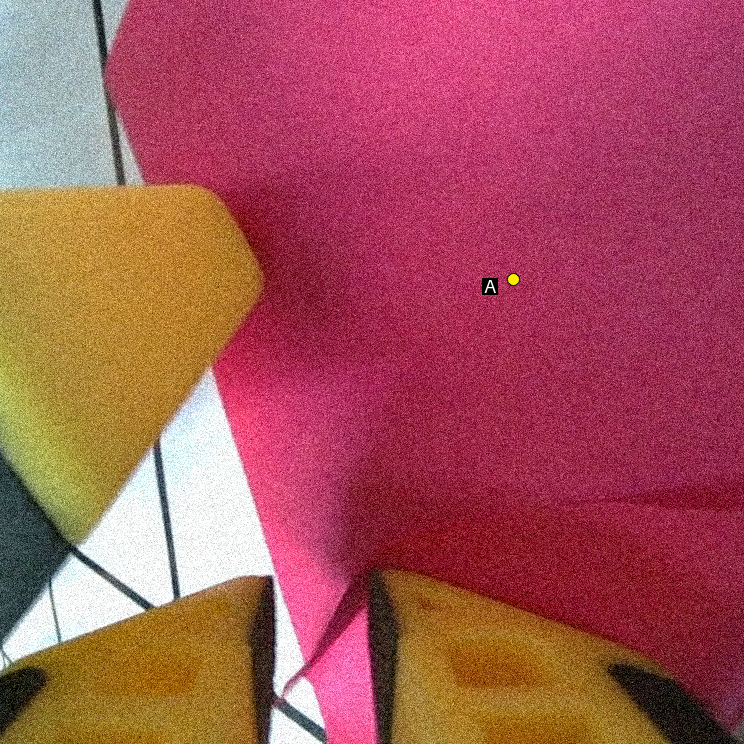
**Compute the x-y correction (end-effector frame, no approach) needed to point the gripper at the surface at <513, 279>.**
Right 2 cm, then up 5 cm.

